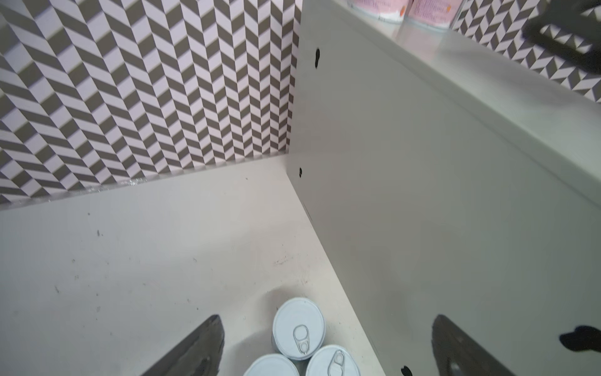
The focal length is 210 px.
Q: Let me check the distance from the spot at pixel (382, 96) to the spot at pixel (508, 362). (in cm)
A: 24.7 cm
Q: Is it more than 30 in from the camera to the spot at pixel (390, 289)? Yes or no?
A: No
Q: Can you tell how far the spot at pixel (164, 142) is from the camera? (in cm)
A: 45.6 cm
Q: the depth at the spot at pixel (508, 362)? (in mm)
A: 167 mm
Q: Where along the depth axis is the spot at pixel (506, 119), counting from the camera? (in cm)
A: 13.9 cm
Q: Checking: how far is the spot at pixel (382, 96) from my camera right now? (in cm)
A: 22.3 cm
